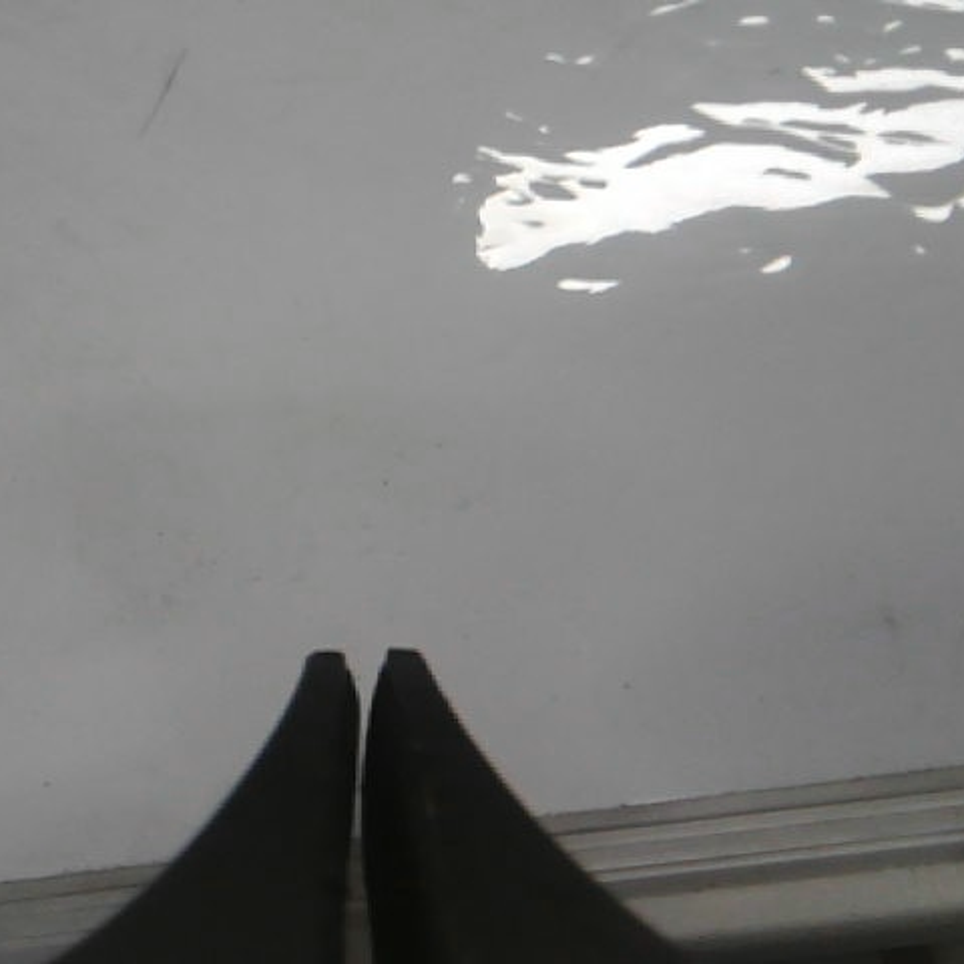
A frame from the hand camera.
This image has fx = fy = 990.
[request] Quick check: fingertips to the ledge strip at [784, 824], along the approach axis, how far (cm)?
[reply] Approximately 1.4 centimeters.
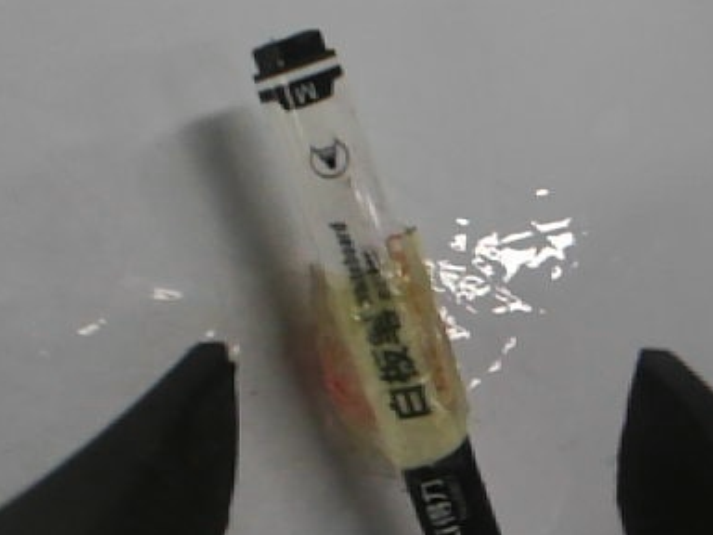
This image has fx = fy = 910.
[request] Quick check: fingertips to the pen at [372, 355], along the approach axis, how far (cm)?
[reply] Approximately 3.7 centimeters.
